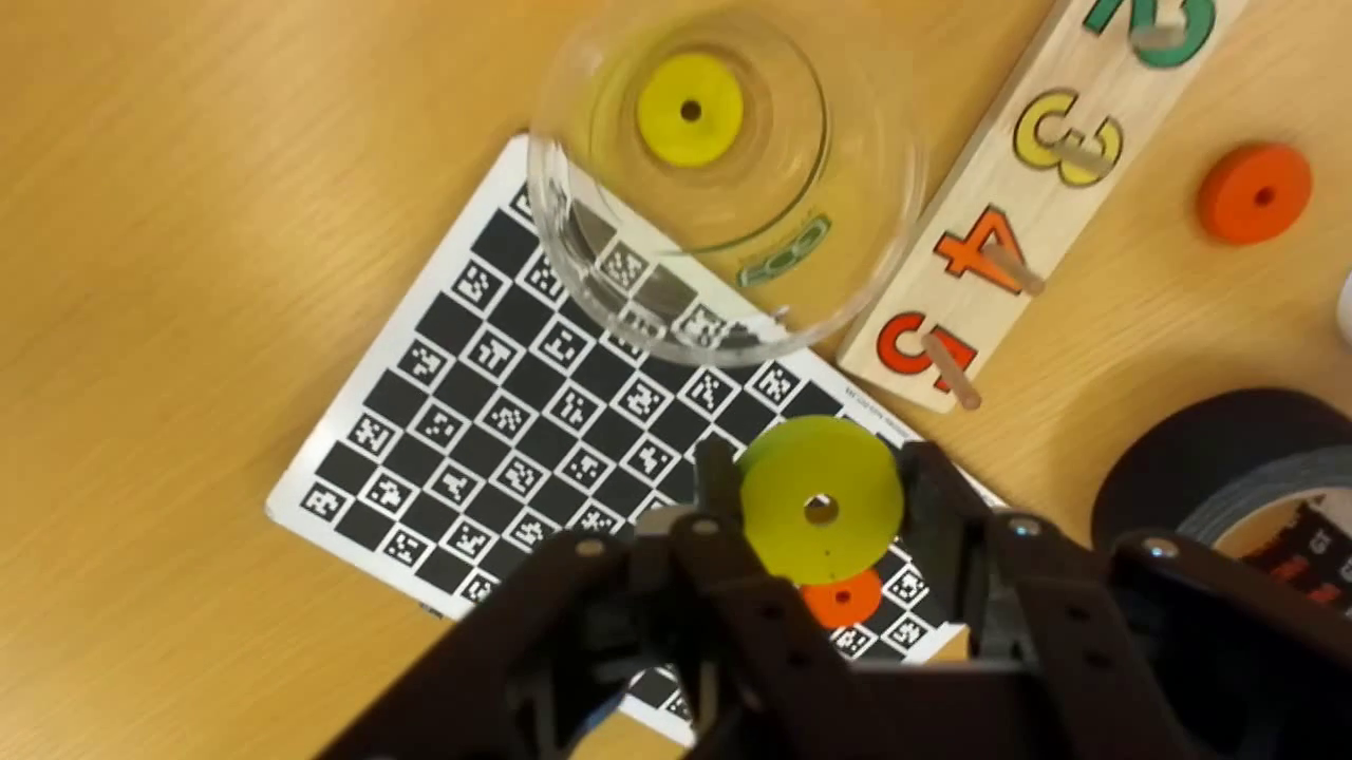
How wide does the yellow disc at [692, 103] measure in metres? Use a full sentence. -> The yellow disc at [692, 103] has a width of 0.037m.
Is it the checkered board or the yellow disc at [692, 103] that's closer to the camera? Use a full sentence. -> Between the checkered board and the yellow disc at [692, 103], the one closer to the camera is the yellow disc.
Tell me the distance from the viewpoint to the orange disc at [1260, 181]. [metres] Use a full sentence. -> The orange disc at [1260, 181] lies at roughly 0.285m from the camera.
